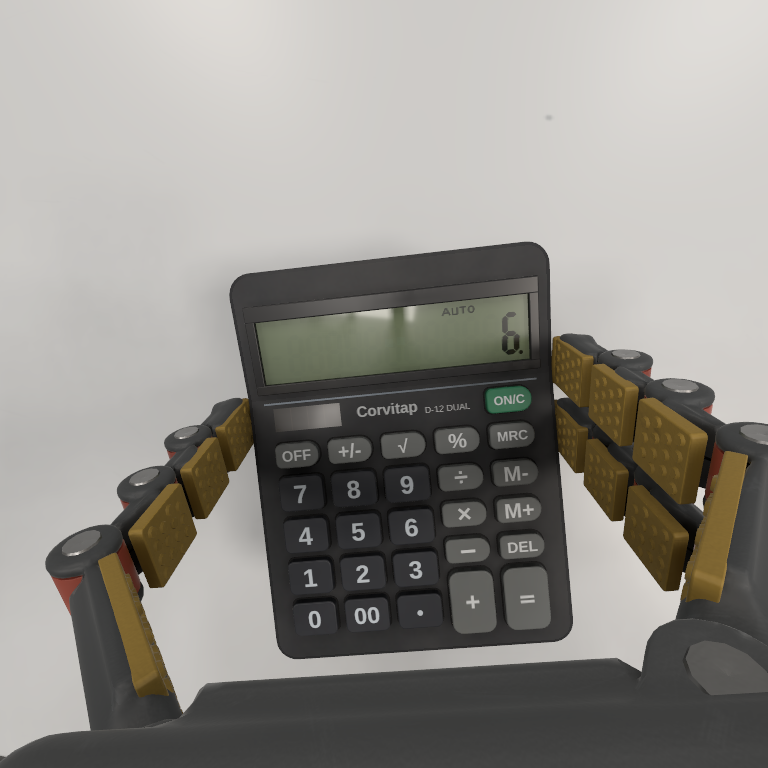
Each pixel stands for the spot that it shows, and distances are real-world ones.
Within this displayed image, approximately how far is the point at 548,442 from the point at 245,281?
128mm

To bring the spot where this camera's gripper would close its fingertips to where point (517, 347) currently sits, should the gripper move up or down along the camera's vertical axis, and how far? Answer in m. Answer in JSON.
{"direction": "up", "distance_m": 0.024}

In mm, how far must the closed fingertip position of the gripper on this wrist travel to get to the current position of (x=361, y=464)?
26

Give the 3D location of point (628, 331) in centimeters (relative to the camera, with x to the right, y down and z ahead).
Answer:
(13.6, -2.9, 24.2)

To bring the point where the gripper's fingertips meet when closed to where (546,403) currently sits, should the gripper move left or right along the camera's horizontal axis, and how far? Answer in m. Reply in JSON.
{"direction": "right", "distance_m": 0.055}

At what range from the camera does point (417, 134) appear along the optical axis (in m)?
0.25

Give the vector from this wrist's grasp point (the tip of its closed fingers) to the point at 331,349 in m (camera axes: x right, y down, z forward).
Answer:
(-0.026, -0.023, -0.004)

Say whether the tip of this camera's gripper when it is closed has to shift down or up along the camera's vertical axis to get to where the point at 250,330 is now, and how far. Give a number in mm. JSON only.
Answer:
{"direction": "up", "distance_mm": 30}

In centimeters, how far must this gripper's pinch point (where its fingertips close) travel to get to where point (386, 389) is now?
1.0

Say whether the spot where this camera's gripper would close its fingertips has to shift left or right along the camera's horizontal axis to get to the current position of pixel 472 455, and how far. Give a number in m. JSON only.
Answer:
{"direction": "right", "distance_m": 0.028}

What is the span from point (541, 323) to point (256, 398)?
0.366ft

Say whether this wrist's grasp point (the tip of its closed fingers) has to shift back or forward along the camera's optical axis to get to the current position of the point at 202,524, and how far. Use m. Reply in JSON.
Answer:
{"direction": "forward", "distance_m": 0.085}

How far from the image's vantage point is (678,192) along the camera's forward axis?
9.56 inches

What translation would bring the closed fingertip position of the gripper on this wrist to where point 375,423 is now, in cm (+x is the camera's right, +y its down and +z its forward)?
(-0.9, 0.5, 0.0)

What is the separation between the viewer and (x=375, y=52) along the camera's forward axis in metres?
0.26

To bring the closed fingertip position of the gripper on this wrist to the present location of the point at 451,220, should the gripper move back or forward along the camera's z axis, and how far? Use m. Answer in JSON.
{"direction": "forward", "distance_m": 0.082}

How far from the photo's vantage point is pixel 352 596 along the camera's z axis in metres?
0.17

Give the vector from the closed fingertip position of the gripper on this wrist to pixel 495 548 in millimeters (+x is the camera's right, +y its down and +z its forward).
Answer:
(37, 53, 0)

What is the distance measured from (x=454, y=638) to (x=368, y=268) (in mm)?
146

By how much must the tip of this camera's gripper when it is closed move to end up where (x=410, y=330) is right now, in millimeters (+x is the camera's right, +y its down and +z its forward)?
(4, -30, -6)
